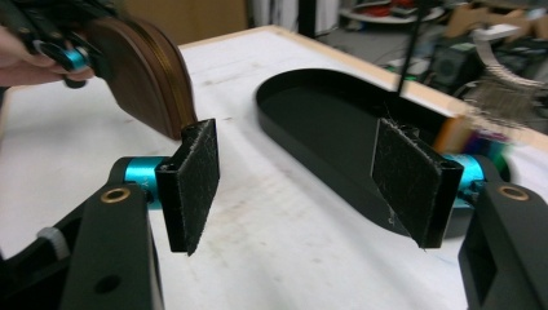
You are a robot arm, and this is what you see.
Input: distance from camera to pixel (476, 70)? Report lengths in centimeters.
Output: 136.4 cm
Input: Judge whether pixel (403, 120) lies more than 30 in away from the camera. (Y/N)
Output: N
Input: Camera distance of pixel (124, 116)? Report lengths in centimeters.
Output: 38.7 cm
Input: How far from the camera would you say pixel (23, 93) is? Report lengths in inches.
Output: 18.1 in
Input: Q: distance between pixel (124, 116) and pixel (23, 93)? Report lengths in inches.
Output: 8.8 in
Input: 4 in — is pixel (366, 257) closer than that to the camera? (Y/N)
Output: N
